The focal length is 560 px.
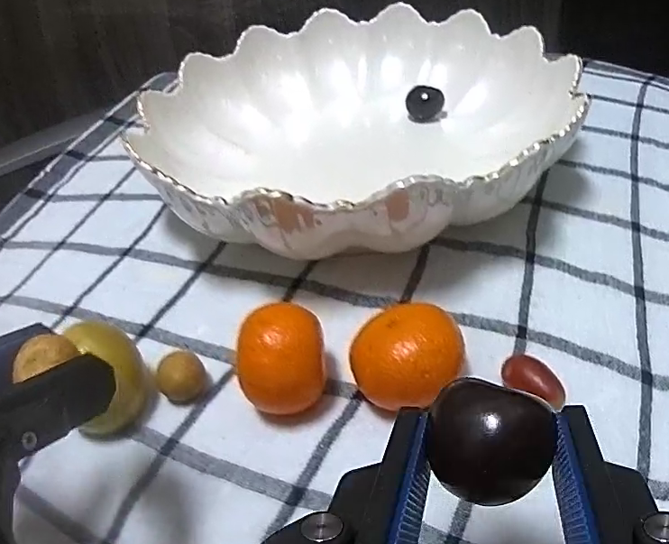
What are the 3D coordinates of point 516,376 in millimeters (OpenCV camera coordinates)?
(72, 43, 212)

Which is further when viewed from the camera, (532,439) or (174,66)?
(174,66)

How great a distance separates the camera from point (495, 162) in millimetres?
338

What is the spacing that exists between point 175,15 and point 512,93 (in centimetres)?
44.6

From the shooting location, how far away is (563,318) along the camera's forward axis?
0.803 ft

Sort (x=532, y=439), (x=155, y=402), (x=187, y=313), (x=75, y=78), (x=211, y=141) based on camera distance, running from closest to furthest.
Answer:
1. (x=532, y=439)
2. (x=155, y=402)
3. (x=187, y=313)
4. (x=211, y=141)
5. (x=75, y=78)

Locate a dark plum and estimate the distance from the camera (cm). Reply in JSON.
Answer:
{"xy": [492, 443], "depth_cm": 10.4}

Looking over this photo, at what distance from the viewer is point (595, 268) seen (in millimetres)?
265

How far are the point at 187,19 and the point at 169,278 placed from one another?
43.7 cm

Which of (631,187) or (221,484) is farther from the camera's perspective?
(631,187)

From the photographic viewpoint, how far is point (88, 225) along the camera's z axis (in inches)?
14.33

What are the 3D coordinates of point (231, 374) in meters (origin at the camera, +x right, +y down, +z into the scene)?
(-0.049, 0.047, 0.253)

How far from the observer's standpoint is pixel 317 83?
0.435 m

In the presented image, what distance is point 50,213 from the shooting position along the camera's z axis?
1.266 ft

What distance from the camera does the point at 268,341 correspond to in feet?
0.700

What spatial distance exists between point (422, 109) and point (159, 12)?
0.403m

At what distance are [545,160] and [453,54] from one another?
0.654ft

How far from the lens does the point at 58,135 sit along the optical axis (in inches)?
25.68

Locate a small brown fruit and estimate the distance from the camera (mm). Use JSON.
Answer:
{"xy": [181, 375], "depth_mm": 235}
